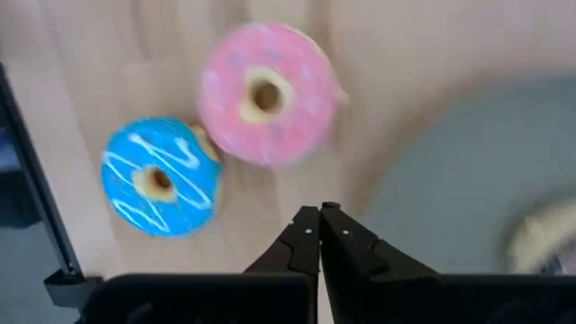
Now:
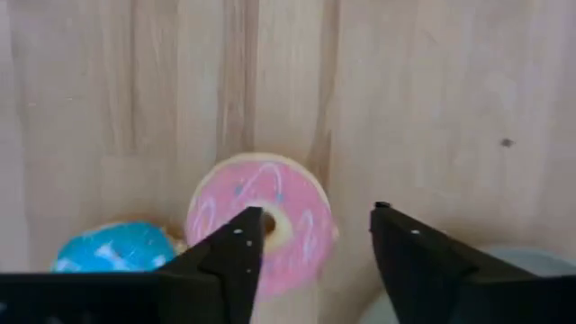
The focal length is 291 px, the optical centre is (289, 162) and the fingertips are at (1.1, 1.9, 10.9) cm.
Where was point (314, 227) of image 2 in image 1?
[315, 81]
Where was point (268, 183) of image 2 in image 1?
[263, 48]
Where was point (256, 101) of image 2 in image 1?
out of view
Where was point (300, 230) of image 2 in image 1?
[300, 86]
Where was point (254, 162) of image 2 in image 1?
[248, 30]
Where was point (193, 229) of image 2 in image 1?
[204, 108]
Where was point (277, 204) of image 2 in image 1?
[274, 67]
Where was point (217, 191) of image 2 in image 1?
[217, 65]
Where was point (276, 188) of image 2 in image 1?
[271, 51]
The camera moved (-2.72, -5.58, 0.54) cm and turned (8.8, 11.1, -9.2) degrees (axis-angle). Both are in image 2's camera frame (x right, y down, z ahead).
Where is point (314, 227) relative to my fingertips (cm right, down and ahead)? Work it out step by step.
Match in image 1: (315, 81)
Lens distortion: small
Without the rotation = (315, 81) rotated by (-8.8, -11.1, 9.2) degrees = (267, 128)
Disparity in y = 128 - 227 = -99 px
Pixels from centre = 128 - 162 = -34 px
Depth = (focal length * move down - pixels from centre * move ahead) / disparity = (291 * (-5.58) - (-34) * 0.54) / (-99) = (-1623.78 - (-18.36)) / (-99) = -1605.42 / (-99) = 16.2 cm
Right of the camera = (x - centre x) * depth / focal length = (314 - 289) * 16.2 / 291 = 1.4 cm
Down from the camera = (y - centre y) * depth / focal length = (227 - 162) * 16.2 / 291 = 3.6 cm
Offset = (right, down, depth) - fingertips = (1.4, 3.6, 16.2) - (1.1, 1.9, 10.9) = (0.3, 1.7, 5.3) cm
Between the fingers? no
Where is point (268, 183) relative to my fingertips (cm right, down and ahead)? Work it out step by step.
Match in image 1: (263, 48)
Lens distortion: small
Without the rotation = (263, 48) rotated by (-8.8, -11.1, 9.2) degrees = (222, 87)
Disparity in y = 87 - 183 = -96 px
Pixels from centre = 87 - 162 = -75 px
Depth = (focal length * move down - pixels from centre * move ahead) / disparity = (291 * (-5.58) - (-75) * 0.54) / (-96) = (-1623.78 - (-40.5)) / (-96) = -1583.28 / (-96) = 16.5 cm
Right of the camera = (x - centre x) * depth / focal length = (268 - 289) * 16.5 / 291 = -1.2 cm
Down from the camera = (y - centre y) * depth / focal length = (183 - 162) * 16.5 / 291 = 1.2 cm
Offset = (right, down, depth) - fingertips = (-1.2, 1.2, 16.5) - (1.1, 1.9, 10.9) = (-2.3, -0.7, 5.6) cm
Between the fingers? no
